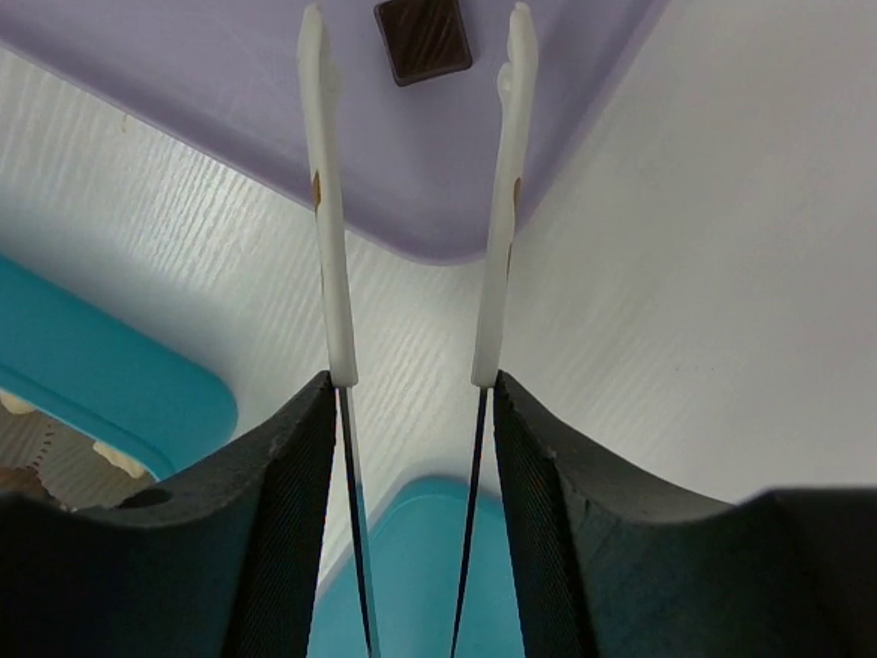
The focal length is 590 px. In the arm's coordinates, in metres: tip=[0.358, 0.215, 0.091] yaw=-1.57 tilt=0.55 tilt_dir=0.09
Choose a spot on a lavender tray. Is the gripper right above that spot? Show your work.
Lavender tray: at (177, 29)
Going straight down, the gripper lands at: (425, 287)
Offset right in the picture ≈ -0.084 m
Offset up in the picture ≈ 0.092 m
Picture right, in the arm's axes = (cos(yaw), sin(yaw)) = (cos(-1.57), sin(-1.57)) = (0.001, -1.000)
Picture up, in the arm's axes = (-sin(yaw), cos(yaw)) = (1.000, 0.001)
Move = offset right · picture right + offset up · picture up = -0.084 · (0.001, -1.000) + 0.092 · (1.000, 0.001) = (0.092, 0.084) m
Target = tip + move = (0.358, 0.215) + (0.092, 0.084) = (0.450, 0.299) m
Length of the move = √(0.092² + 0.084²) = 0.125 m
Lined up (within 0.02 m)? 0.125 ≥ 0.02, so no
